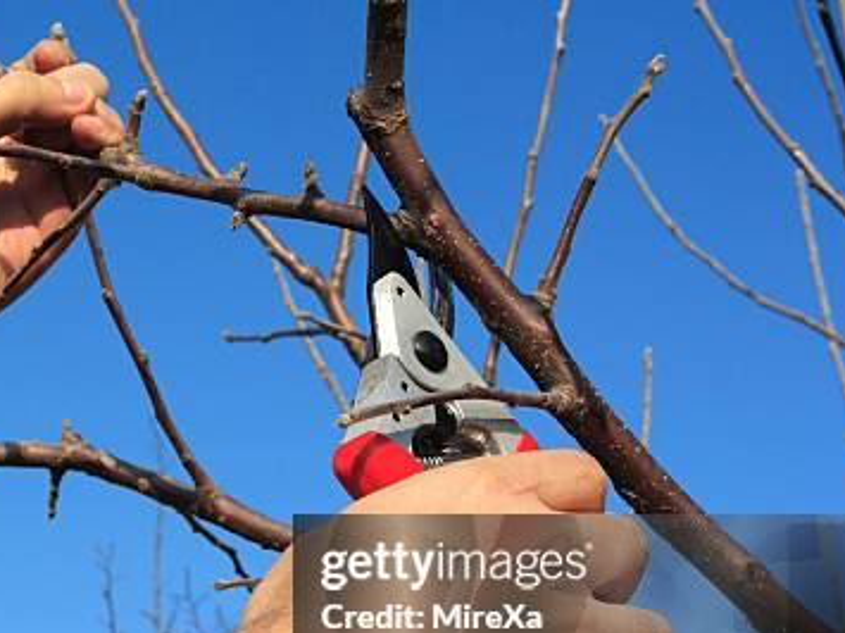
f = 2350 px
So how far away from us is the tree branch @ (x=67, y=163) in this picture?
0.865 m
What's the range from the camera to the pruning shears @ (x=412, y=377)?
0.790 m
